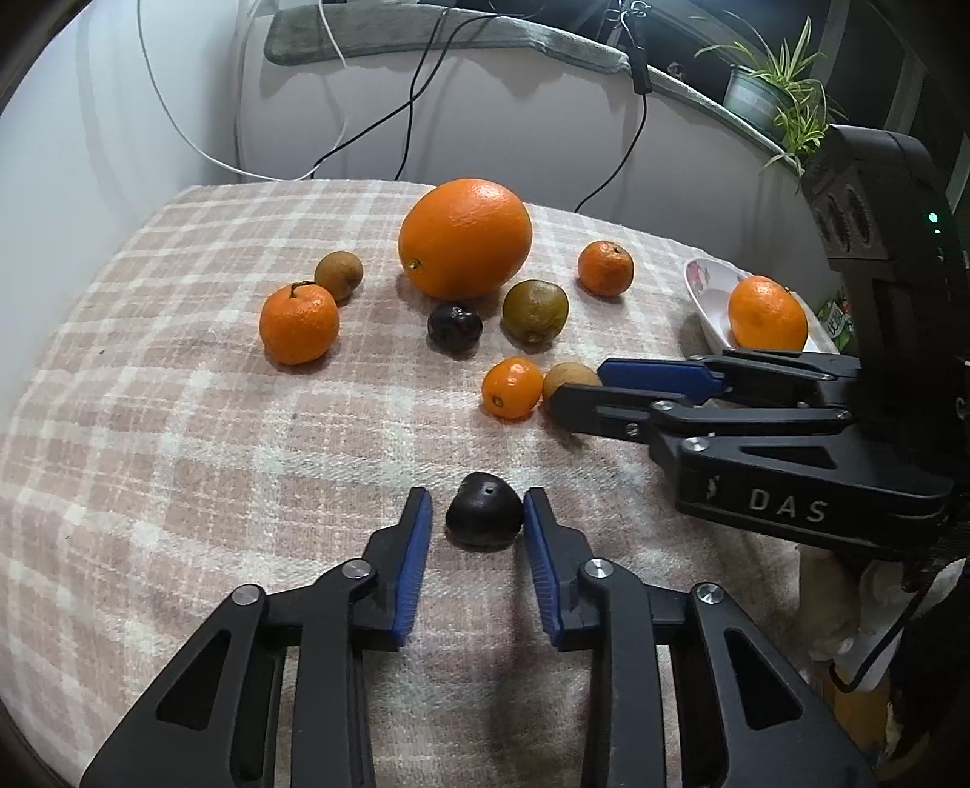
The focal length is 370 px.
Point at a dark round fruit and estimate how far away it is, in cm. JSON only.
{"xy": [486, 510], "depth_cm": 11.1}
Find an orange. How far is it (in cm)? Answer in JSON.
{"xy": [466, 236], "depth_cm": 15.6}
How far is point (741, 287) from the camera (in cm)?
21.5
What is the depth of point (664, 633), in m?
0.060
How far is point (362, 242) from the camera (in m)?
0.216
